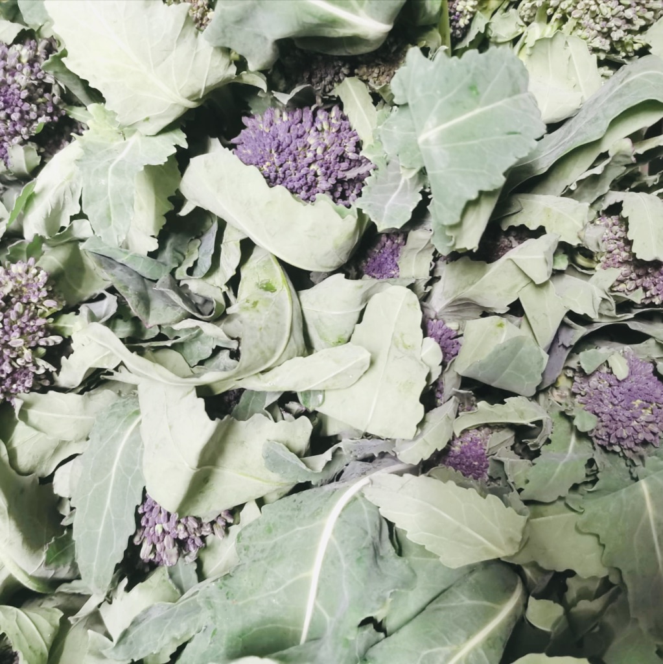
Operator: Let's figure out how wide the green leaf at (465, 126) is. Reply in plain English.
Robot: Maybe 7.0 centimeters.
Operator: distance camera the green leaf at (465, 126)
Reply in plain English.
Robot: Around 29.5 centimeters.
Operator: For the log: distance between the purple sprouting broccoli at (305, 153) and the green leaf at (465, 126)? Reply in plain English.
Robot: That's roughly 7.5 centimeters.
